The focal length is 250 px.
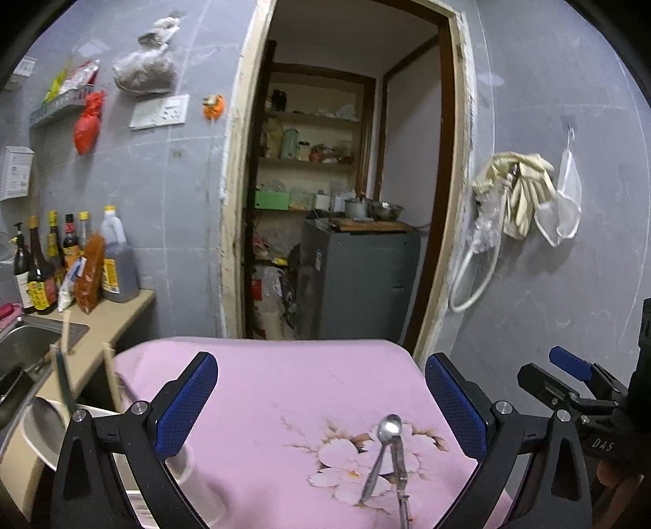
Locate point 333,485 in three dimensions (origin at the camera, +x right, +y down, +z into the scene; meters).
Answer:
(0.013, 0.227, 0.215)

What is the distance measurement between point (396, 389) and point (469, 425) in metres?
0.34

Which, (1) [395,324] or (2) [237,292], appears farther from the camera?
(1) [395,324]

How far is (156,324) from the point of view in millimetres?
645

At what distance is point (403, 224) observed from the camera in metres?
1.20

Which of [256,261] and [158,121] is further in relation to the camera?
[256,261]

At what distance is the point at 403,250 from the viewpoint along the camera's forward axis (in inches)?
45.78

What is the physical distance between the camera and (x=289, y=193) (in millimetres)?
1866

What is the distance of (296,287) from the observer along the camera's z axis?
1667mm

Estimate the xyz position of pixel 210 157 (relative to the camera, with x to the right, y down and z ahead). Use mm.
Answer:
(-281, -320, 531)

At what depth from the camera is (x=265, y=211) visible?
1.79 m

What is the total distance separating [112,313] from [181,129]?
1.621ft

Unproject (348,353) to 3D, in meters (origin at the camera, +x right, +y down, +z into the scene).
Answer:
(0.048, 0.127, 0.444)

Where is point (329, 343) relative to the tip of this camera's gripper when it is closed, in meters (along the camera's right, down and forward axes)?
(0.015, 0.078, 0.332)

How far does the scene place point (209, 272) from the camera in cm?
63.7

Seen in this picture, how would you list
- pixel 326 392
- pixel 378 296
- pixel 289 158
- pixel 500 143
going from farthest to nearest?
pixel 289 158, pixel 378 296, pixel 500 143, pixel 326 392

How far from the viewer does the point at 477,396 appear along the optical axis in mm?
71

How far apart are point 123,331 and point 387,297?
1.12m

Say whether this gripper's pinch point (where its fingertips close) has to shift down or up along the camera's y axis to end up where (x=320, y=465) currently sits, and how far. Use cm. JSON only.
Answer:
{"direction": "down", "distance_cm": 18.2}

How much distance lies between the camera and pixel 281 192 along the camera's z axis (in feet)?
5.53

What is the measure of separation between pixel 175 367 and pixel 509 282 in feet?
2.91

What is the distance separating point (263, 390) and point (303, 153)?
71.39 inches

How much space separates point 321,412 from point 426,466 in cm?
16.7

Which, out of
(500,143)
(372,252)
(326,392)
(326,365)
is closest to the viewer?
(326,392)

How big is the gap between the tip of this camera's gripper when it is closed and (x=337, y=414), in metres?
0.25

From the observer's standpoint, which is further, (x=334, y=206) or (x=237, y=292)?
(x=334, y=206)

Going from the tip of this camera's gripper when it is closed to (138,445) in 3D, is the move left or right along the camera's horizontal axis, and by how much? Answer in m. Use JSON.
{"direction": "left", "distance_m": 0.052}
